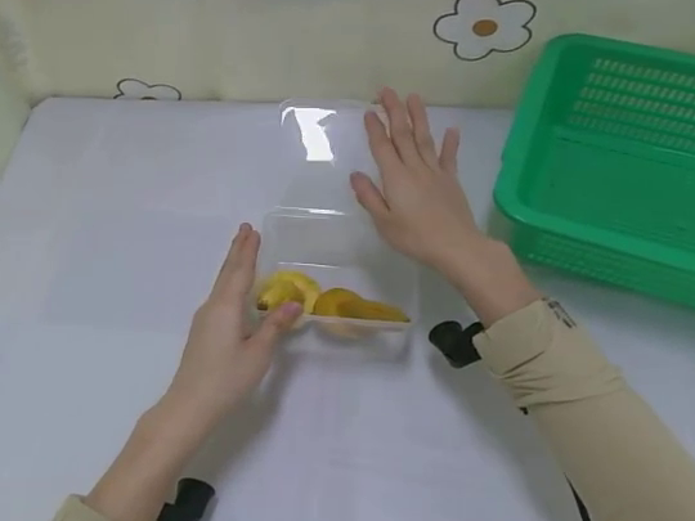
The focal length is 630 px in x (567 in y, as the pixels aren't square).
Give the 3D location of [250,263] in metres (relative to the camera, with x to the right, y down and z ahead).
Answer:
(-0.071, 0.002, 0.452)

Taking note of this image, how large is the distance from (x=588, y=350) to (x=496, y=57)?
1.214 ft

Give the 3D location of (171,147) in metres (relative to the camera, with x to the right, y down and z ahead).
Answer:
(-0.186, -0.133, 0.649)

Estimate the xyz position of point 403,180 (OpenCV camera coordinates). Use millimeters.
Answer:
(41, -67, 475)

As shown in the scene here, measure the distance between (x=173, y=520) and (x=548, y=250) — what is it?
0.368m

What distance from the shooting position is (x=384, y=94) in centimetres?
53.0

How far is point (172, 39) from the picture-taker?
619 millimetres

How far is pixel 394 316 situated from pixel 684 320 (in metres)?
0.253

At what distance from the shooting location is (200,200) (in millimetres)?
607

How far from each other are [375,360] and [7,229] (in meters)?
0.372

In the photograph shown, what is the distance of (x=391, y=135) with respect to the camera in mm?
509

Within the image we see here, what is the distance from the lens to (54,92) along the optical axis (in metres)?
0.695

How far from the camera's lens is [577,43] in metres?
0.623

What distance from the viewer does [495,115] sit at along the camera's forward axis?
0.733 metres

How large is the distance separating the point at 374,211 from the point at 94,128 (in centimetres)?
37.5

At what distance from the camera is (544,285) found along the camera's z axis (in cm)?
60.6

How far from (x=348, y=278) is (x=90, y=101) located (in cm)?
39.8

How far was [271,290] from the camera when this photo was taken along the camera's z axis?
1.605 feet

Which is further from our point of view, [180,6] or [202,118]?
[202,118]
